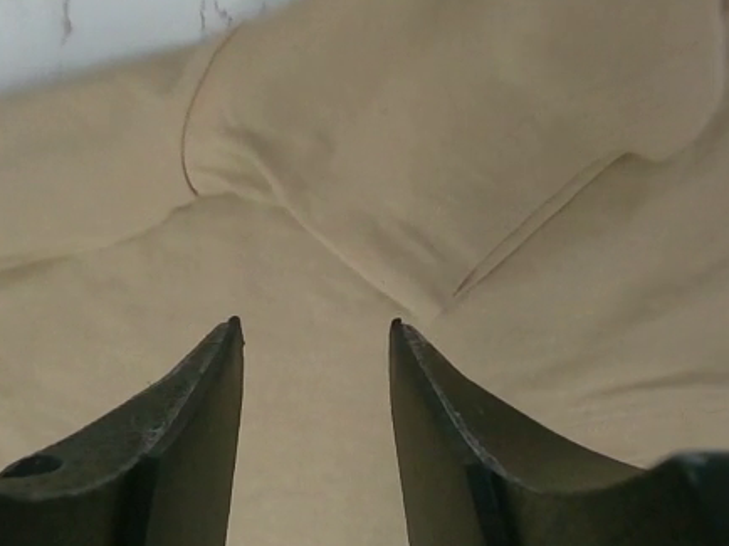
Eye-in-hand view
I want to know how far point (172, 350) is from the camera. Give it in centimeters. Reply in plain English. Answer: The depth of point (172, 350) is 25.5 centimeters.
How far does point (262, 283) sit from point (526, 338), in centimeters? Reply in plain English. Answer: The straight-line distance between point (526, 338) and point (262, 283) is 9.6 centimeters.
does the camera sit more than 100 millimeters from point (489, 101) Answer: yes
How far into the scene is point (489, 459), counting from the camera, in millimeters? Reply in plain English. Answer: The camera is separated from point (489, 459) by 78 millimeters.
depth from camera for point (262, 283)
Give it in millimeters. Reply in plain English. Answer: From the lens, point (262, 283) is about 242 millimeters away.
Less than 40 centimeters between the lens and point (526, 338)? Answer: yes
